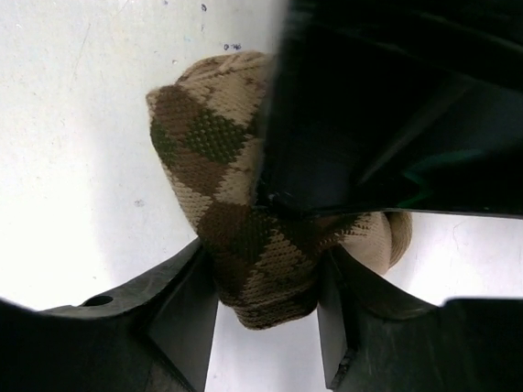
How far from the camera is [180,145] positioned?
0.102m

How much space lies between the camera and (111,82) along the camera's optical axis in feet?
0.435

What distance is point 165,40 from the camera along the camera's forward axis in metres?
0.128

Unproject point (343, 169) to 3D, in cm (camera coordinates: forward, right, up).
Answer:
(7.9, 1.8, 0.6)

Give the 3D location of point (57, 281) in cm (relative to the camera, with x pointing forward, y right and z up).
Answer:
(16.5, -9.1, -3.8)

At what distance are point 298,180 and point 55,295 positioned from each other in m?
0.140

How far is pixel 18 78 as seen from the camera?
5.17 inches

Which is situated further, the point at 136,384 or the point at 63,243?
the point at 63,243

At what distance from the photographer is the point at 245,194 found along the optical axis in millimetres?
102

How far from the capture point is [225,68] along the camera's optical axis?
94mm

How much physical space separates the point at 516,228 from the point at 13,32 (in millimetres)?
221

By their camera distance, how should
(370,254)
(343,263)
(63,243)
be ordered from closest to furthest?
(343,263), (370,254), (63,243)

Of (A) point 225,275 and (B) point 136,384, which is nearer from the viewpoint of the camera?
(B) point 136,384

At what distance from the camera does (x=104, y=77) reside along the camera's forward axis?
13.2cm

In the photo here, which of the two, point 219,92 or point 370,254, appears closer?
point 219,92

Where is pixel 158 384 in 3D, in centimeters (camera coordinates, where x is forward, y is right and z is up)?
(7.0, -1.9, -3.6)

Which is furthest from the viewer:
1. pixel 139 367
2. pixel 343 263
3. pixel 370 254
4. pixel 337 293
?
pixel 370 254

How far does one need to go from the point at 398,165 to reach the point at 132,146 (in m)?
0.105

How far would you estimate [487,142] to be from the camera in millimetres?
63

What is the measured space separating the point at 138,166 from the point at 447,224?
0.138 metres

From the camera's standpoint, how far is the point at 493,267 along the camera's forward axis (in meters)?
0.172

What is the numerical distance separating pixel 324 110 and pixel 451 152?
0.088ft
